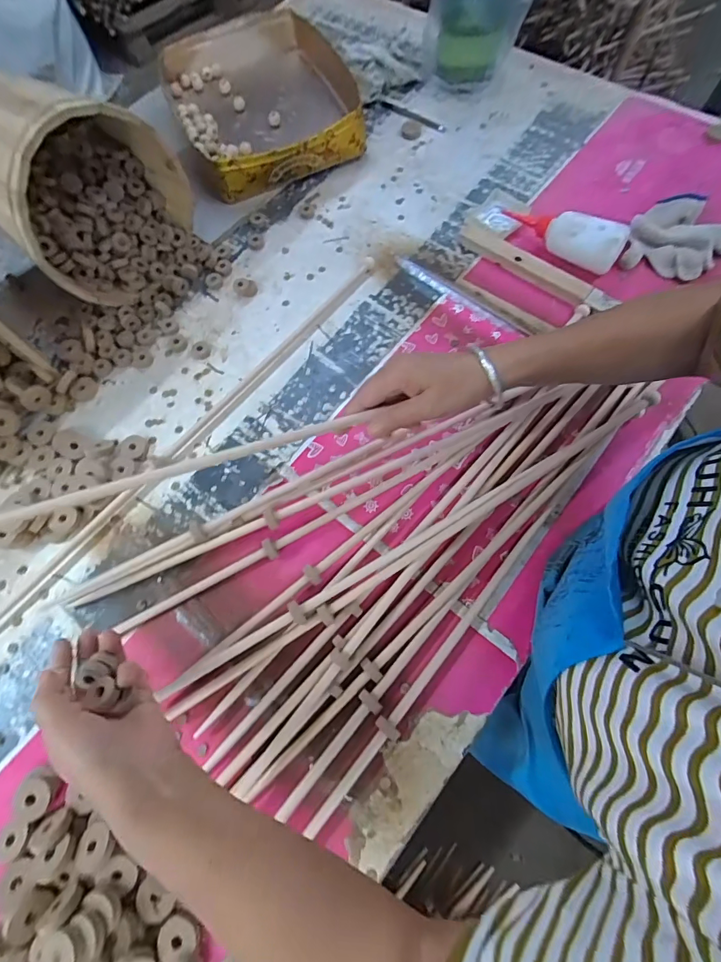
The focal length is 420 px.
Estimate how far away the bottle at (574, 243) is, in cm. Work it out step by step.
Edges: (502, 211), (626, 244)
Real size ≈ 18.7 cm
Size in the image = √((626 - 502)² + (244 - 211)²) = 128 px
Distance from the camera = focal length · real size / size in the image = 420 · 18.7 / 128 = 61.4 cm
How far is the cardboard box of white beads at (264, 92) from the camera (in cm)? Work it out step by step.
Edges: (184, 130), (350, 70)
Real size ≈ 31.6 cm
Size in the image = √((350 - 184)² + (130 - 70)²) = 177 px
Distance from the camera = focal length · real size / size in the image = 420 · 31.6 / 177 = 75.0 cm
